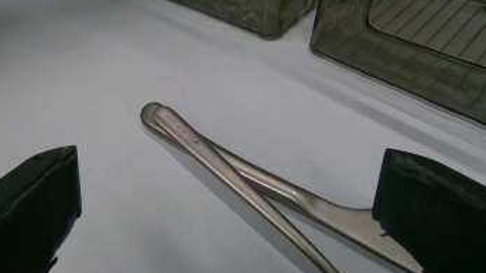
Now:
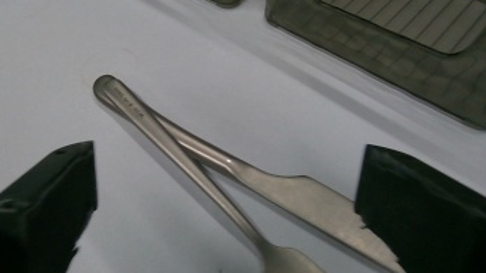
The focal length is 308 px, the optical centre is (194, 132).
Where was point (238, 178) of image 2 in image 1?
[306, 211]
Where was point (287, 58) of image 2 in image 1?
[338, 87]
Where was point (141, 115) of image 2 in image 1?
[196, 143]
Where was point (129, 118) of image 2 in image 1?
[181, 145]
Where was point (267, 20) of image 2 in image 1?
[312, 50]
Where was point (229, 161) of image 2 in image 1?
[295, 193]
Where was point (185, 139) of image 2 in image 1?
[245, 169]
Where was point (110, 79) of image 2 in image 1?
[159, 107]
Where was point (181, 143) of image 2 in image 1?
[242, 174]
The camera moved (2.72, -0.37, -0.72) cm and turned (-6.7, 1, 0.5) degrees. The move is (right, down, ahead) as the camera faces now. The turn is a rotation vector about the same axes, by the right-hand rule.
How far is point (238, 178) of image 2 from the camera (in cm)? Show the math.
In image 1: (306, 211)
Lens distortion: small
Corrected for the turn = (306, 211) rotated by (6.7, -1, -0.5) degrees = (298, 172)
Parallax in x = 298 - 238 = 60 px
Pixels from centre = 298 - 194 = 104 px
Depth = (focal length * move right - pixels from centre * move ahead) / parallax = (308 * 2.72 - 104 * (-0.72)) / 60 = (837.76 - (-74.88)) / 60 = 912.64 / 60 = 15.2 cm
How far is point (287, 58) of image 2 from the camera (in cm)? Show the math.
In image 1: (338, 87)
Lens distortion: small
Corrected for the turn = (338, 87) rotated by (6.7, -1, -0.5) degrees = (334, 49)
Parallax in x = 334 - 287 = 47 px
Pixels from centre = 334 - 194 = 140 px
Depth = (focal length * move right - pixels from centre * move ahead) / parallax = (308 * 2.72 - 140 * (-0.72)) / 47 = (837.76 - (-100.8)) / 47 = 938.56 / 47 = 20.0 cm
